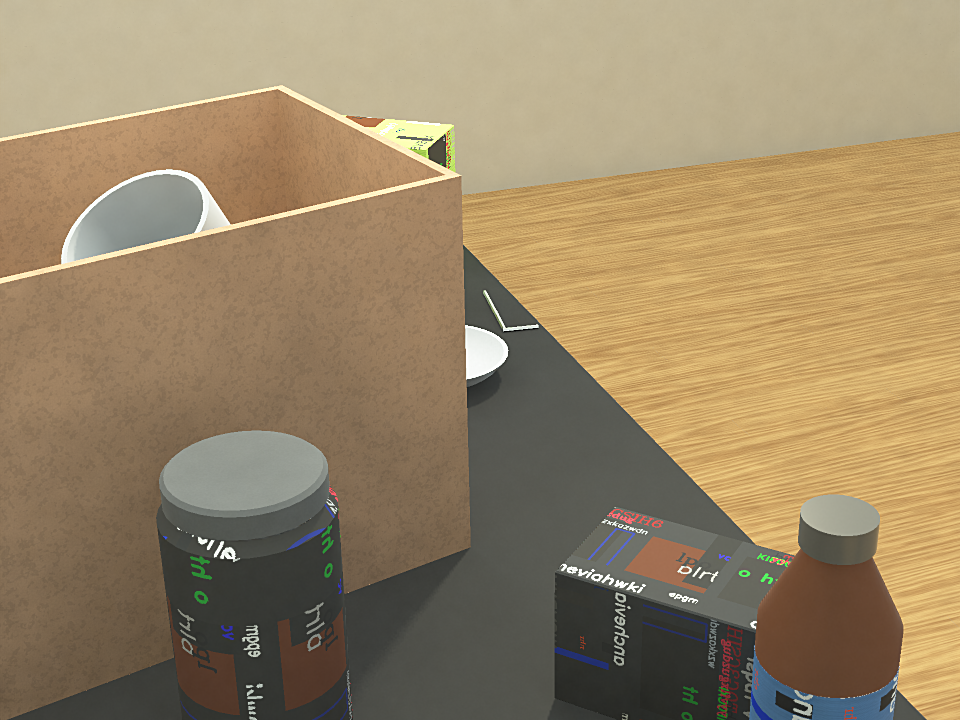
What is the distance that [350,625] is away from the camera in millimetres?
807

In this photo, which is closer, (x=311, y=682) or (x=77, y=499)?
(x=311, y=682)

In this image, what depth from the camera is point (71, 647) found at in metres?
0.749

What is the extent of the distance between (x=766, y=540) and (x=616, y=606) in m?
1.534

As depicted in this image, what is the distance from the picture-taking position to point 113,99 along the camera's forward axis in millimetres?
3164

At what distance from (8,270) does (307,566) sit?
322 millimetres

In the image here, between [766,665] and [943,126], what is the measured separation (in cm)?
343.4

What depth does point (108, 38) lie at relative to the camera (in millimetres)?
3110

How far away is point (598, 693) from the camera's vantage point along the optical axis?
28.88 inches

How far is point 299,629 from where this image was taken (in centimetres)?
65.7

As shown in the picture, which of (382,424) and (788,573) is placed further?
(382,424)

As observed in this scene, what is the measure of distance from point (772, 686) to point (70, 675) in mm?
347

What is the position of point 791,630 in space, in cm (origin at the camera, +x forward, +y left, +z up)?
(59.7, -12.0, -10.4)

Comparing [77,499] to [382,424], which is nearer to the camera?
[77,499]

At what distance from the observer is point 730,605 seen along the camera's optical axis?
0.690 m

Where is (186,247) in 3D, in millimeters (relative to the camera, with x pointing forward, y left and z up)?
(705, 133, 51)

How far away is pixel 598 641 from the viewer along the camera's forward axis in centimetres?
72.1
